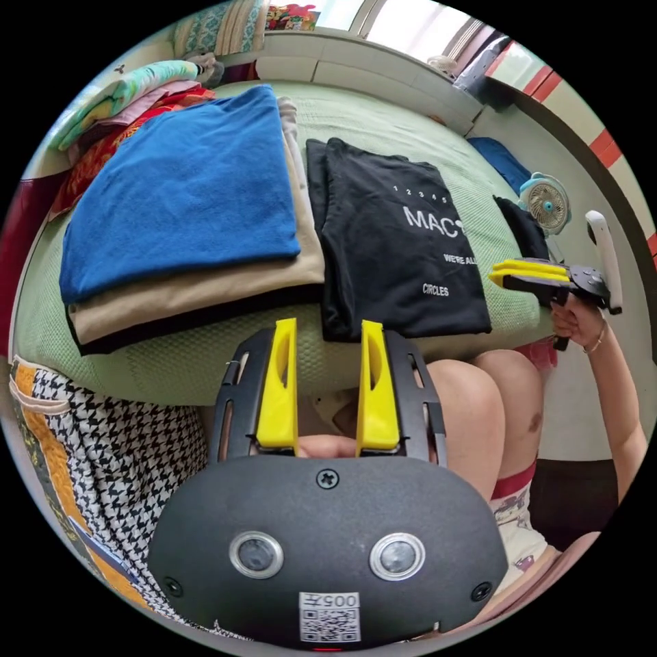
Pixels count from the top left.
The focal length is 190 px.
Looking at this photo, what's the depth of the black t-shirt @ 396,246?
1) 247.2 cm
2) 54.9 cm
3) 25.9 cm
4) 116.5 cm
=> 3) 25.9 cm
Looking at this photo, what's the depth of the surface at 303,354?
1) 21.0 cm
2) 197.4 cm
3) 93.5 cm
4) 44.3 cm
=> 1) 21.0 cm
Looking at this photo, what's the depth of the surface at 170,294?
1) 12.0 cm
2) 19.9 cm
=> 1) 12.0 cm
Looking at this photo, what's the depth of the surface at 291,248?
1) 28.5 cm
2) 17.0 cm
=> 2) 17.0 cm
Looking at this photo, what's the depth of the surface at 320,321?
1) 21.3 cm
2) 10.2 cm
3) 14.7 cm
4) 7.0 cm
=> 1) 21.3 cm
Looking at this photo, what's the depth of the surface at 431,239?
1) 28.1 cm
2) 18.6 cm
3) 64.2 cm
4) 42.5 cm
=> 1) 28.1 cm
